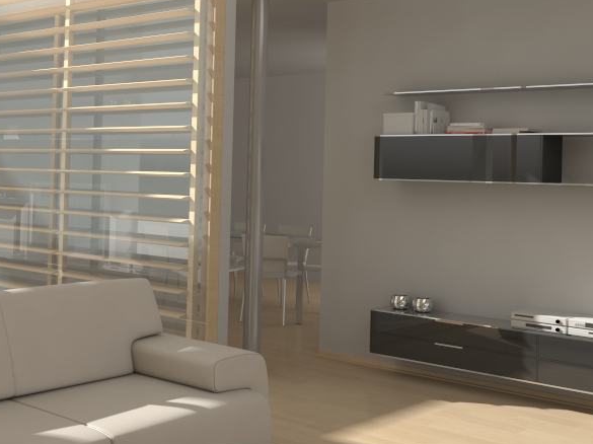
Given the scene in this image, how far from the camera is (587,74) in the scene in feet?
18.5

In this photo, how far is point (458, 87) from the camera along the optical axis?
6179 mm

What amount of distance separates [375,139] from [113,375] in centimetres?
288

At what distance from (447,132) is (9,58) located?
2.86 metres

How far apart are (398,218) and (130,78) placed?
2274 mm

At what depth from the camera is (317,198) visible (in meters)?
11.7

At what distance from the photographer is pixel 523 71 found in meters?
5.89

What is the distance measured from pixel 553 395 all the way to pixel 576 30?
2284mm

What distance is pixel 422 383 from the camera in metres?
6.16

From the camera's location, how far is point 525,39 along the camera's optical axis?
19.3 feet

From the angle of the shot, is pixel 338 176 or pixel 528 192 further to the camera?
pixel 338 176

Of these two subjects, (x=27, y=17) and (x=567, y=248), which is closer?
(x=27, y=17)

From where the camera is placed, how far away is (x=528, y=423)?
17.3 ft

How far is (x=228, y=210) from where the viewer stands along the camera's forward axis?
19.7ft

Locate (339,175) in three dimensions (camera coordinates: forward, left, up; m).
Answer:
(6.81, -0.32, 0.35)

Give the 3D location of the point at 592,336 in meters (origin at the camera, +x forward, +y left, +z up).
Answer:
(5.41, -1.71, -0.65)

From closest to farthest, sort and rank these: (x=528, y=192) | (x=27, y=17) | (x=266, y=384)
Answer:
1. (x=266, y=384)
2. (x=27, y=17)
3. (x=528, y=192)

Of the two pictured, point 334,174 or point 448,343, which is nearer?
point 448,343

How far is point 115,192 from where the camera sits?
5.21m

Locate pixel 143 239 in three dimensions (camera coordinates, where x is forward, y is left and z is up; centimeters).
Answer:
(541, 93, -11)

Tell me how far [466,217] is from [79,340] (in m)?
3.11

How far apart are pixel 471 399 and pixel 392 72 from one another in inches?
91.7

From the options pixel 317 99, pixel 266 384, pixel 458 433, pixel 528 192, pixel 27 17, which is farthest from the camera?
pixel 317 99
